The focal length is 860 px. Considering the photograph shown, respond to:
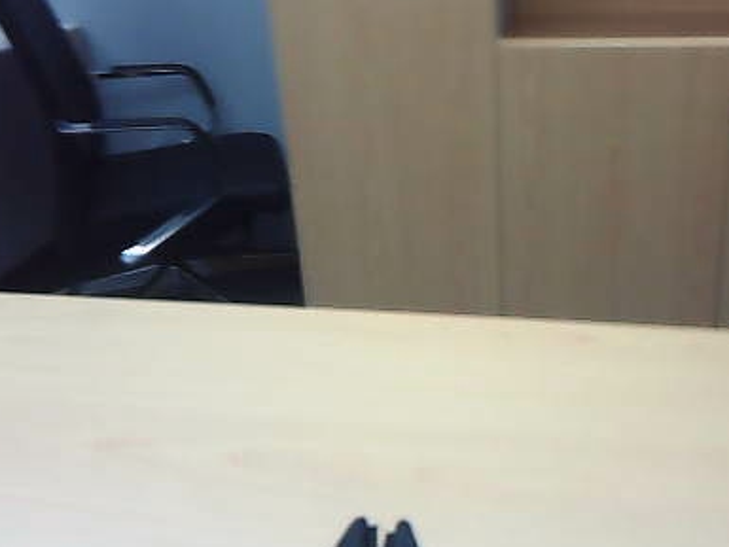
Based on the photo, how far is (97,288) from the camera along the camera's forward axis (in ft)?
7.195

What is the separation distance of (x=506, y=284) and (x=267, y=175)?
67.8 cm

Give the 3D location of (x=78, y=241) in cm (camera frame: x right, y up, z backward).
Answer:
(-68.4, 8.1, -218.1)

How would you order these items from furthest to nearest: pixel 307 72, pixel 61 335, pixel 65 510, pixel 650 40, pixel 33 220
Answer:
pixel 33 220 > pixel 307 72 > pixel 650 40 > pixel 61 335 > pixel 65 510

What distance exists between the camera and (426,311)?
2182mm

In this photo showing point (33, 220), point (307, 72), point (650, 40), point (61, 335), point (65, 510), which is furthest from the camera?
point (33, 220)

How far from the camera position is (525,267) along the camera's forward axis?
2057mm

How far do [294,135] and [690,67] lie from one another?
918 millimetres

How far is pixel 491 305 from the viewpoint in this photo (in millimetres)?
2129

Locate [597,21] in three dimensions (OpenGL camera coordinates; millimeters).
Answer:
(572, 621, -2048)

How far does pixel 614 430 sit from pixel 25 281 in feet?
6.928

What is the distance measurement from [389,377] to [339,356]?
0.056 meters

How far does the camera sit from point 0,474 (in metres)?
0.653

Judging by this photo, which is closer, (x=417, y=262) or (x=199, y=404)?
(x=199, y=404)

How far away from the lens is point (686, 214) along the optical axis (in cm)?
189.4

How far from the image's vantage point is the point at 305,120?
2.038 m

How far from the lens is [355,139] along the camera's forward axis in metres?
2.025

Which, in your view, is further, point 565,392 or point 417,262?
point 417,262

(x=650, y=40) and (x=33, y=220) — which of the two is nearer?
(x=650, y=40)

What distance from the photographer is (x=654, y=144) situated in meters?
1.843

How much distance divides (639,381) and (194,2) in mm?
2122

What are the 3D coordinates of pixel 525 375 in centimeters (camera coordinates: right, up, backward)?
(13.1, -8.4, -69.9)

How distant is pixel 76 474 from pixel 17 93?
6.493 ft
